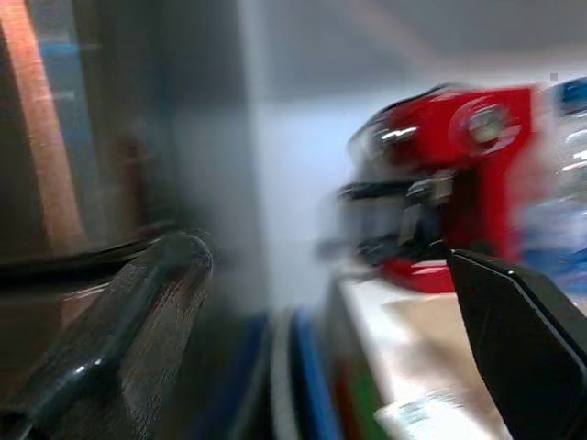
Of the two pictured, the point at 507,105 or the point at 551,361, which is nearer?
the point at 551,361

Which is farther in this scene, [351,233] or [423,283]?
[351,233]

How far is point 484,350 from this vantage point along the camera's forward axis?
3.32 inches

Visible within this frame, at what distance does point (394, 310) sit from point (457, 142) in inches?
9.11

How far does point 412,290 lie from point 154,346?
494 millimetres

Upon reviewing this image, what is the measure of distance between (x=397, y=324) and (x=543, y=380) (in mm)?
364

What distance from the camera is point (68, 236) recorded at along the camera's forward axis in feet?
0.594

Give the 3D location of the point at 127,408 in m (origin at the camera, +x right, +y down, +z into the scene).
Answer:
(-0.029, 0.031, 0.062)

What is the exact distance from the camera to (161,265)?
0.247 feet

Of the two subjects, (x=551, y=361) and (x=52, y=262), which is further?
(x=52, y=262)

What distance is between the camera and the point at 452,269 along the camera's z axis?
0.105 metres

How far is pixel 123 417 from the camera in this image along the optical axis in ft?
0.203

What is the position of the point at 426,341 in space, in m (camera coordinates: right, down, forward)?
(0.123, 0.113, 0.359)

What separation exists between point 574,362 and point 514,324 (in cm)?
1.3

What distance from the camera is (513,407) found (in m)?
0.075

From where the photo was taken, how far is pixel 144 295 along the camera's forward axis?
2.63 inches

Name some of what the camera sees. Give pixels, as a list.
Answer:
- red coffee machine [449,174]

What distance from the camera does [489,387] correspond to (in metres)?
0.084
